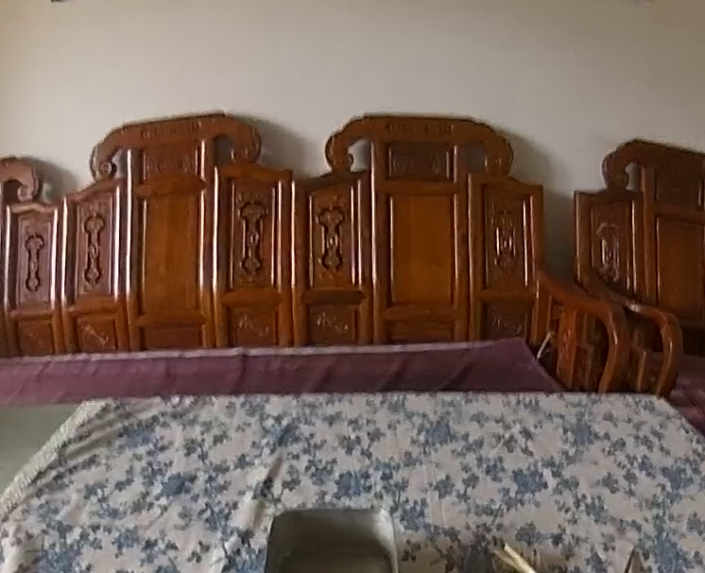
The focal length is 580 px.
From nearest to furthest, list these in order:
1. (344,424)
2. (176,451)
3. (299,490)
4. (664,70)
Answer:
(299,490) < (176,451) < (344,424) < (664,70)

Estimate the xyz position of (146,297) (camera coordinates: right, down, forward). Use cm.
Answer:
(-60.0, 1.0, 163.7)

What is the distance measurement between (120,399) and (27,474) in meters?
0.267

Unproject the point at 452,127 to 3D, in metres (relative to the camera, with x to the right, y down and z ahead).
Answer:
(0.274, -0.466, 1.613)

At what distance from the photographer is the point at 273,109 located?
165.7cm

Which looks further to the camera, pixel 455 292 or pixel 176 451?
pixel 455 292

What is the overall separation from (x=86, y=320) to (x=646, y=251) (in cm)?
169.1

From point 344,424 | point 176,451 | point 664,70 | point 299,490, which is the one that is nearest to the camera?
point 299,490

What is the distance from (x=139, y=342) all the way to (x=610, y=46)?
167.6 cm

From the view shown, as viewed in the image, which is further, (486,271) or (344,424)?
(486,271)

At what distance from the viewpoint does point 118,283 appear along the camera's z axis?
1637mm

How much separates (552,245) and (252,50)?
1.055 metres

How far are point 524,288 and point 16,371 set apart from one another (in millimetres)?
1484

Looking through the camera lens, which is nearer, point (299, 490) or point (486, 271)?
point (299, 490)

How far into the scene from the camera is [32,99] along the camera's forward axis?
1640 millimetres

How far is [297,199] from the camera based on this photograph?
1.639 meters

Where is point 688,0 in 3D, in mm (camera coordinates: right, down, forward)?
(1055, -1040, 1541)

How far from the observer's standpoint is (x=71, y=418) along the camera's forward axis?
0.912 m

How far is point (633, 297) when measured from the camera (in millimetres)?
1609

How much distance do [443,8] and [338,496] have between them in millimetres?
1462

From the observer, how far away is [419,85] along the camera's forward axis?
1.638 metres

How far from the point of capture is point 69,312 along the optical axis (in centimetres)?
163.3

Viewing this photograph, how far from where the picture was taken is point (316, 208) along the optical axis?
1639 mm
